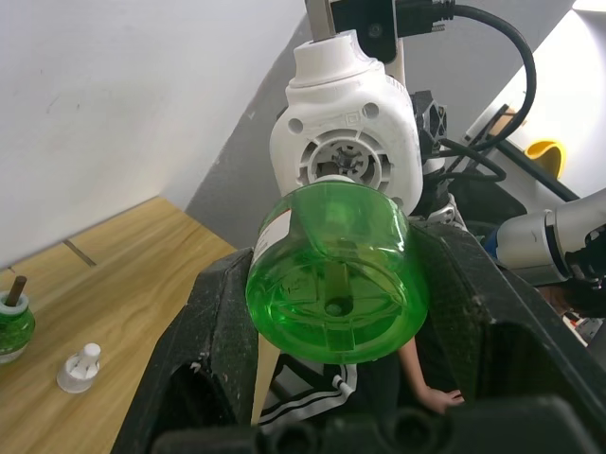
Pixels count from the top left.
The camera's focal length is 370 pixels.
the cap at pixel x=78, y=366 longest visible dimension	1.6 inches
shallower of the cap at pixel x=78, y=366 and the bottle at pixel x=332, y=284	the bottle
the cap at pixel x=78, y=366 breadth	1.0 inches
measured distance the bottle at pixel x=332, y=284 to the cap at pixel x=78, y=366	11.0 inches
